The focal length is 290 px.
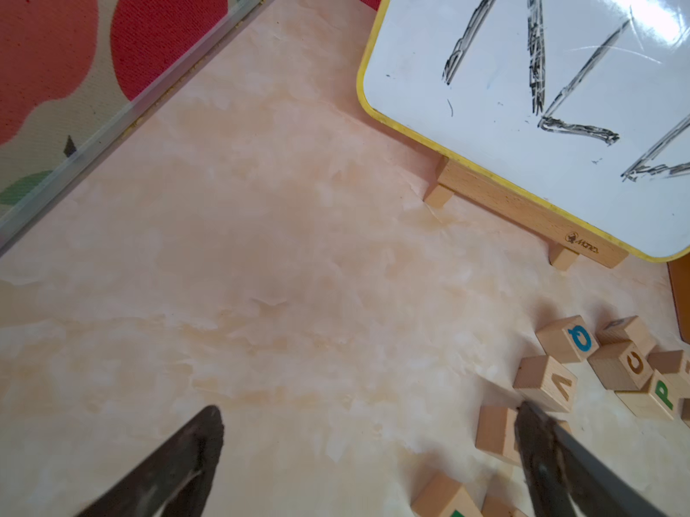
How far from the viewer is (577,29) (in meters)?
0.19

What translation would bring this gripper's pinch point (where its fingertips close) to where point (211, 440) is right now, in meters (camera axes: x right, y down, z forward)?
(-0.048, 0.004, -0.002)

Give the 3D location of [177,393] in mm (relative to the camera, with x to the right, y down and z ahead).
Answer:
(-102, 78, 187)

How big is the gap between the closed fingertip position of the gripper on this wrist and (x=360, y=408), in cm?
12.3

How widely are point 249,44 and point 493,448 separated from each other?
410mm

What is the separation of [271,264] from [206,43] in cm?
30.5

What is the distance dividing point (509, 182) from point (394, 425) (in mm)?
217

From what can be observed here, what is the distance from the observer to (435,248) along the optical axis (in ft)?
0.90

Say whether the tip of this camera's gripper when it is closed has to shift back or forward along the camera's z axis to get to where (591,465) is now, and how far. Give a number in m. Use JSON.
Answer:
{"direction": "back", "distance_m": 0.033}

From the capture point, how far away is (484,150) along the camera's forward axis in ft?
0.80

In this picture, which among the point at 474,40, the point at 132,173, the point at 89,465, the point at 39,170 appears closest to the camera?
the point at 89,465

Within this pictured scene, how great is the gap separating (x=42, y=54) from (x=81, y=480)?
267mm

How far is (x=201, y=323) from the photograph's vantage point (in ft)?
0.67

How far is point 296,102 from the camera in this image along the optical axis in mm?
297

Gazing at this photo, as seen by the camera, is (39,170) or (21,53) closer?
(21,53)

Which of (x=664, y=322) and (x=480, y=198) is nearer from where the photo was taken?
(x=480, y=198)

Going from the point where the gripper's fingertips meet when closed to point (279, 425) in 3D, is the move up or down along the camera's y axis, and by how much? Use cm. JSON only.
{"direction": "down", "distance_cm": 5.2}

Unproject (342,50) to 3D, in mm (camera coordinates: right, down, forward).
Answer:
(-2, -235, 345)

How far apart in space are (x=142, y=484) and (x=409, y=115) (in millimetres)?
256

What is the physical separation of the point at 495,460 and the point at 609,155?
0.25 meters

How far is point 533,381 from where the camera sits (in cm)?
22.5

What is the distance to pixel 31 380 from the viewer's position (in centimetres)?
17.4

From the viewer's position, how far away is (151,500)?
71 mm

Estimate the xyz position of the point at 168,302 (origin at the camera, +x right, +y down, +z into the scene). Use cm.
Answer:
(-11.8, 2.7, 20.4)

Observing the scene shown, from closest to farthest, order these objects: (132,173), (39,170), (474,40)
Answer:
(474,40), (132,173), (39,170)

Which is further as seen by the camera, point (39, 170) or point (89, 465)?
point (39, 170)

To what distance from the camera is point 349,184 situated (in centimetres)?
27.6
